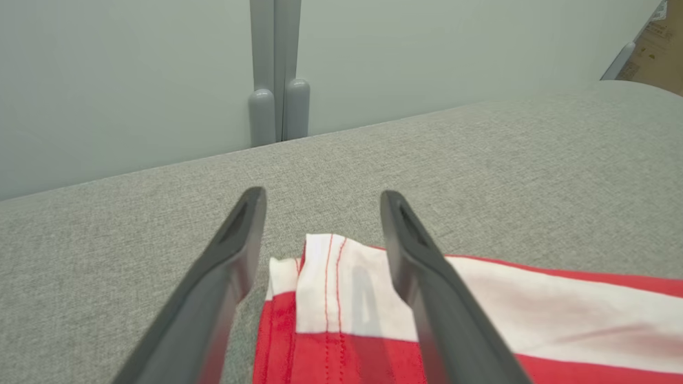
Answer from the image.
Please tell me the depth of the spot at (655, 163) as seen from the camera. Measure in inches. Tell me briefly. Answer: From the viewpoint of this photo, the spot at (655, 163) is 10.7in away.
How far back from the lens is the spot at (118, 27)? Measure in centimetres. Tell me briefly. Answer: From where the picture was taken, the spot at (118, 27) is about 31.8cm away.
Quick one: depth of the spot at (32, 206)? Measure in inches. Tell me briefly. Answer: In camera coordinates, the spot at (32, 206) has a depth of 6.1in.
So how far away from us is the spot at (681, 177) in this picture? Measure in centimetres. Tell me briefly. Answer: In this image, the depth of the spot at (681, 177) is roughly 26.3cm.
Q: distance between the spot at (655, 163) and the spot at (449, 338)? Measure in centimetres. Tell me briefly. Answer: Measured point to point, the spot at (655, 163) and the spot at (449, 338) are 30.9cm apart.
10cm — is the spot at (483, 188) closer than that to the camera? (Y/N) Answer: N.
